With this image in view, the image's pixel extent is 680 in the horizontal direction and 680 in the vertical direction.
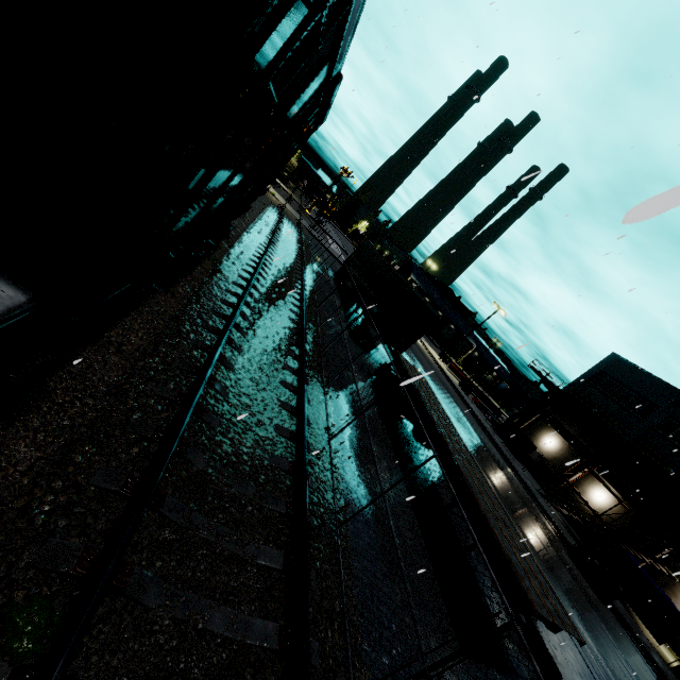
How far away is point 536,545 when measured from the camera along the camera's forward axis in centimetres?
1534

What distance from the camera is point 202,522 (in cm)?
379

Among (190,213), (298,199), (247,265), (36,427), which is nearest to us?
(36,427)

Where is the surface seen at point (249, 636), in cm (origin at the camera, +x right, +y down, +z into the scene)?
(-88, 289, 331)

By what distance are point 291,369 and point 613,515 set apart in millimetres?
35472

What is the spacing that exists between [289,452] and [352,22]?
5873mm

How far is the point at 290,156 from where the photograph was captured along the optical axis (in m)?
11.4

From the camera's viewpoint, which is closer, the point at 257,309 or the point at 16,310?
the point at 16,310

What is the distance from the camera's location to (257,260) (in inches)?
504

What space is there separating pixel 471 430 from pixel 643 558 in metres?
13.5

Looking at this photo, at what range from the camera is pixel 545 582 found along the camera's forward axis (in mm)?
7566

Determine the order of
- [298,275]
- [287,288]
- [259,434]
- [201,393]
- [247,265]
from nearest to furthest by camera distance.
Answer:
[201,393], [259,434], [247,265], [287,288], [298,275]

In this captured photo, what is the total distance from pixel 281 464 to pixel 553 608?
6.29 metres

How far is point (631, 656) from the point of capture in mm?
14367

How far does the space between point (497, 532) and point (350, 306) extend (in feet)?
60.0

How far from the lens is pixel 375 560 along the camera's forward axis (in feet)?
19.2

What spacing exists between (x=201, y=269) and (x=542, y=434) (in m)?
41.4

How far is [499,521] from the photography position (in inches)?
326

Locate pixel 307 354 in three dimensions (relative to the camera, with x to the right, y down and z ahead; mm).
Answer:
(-932, 413, 9781)

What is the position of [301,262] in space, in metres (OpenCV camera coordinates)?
(-2.14, -4.26, 18.78)

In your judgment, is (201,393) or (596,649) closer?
(201,393)

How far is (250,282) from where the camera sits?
10.2 meters
